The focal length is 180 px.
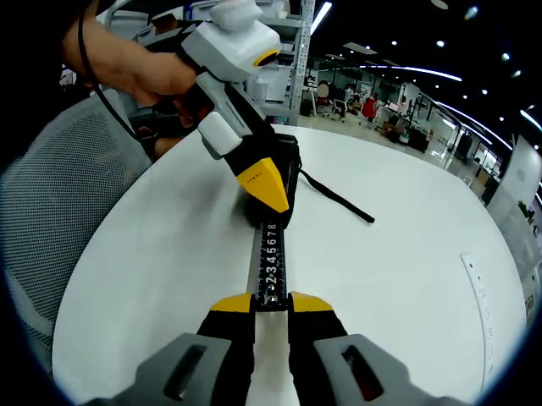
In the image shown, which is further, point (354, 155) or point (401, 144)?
point (401, 144)

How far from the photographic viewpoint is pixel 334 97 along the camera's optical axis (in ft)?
11.72

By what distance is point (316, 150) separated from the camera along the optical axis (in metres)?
0.38

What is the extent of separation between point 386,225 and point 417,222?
82 millimetres

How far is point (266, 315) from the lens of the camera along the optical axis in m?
0.13

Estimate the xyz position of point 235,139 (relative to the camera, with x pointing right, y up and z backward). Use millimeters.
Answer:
(-29, 53, -126)

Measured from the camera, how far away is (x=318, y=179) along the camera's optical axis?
0.29m

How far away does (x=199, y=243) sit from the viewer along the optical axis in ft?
0.57

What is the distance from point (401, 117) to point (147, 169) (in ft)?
17.03

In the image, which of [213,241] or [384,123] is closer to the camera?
[213,241]

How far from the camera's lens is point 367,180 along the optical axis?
307 mm

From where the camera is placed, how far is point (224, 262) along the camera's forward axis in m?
0.16

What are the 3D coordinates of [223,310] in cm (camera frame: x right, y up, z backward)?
(-2.7, -5.3, -8.0)

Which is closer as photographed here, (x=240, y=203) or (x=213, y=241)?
(x=213, y=241)

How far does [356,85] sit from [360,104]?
0.83 meters

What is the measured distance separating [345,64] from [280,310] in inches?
249.27

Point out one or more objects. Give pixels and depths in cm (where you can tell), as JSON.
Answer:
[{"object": "blade", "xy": [271, 263], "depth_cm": 13.9}, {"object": "mesh chair", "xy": [51, 211]}, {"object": "case", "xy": [289, 161], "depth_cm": 16.4}]

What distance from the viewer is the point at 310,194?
25.4 centimetres
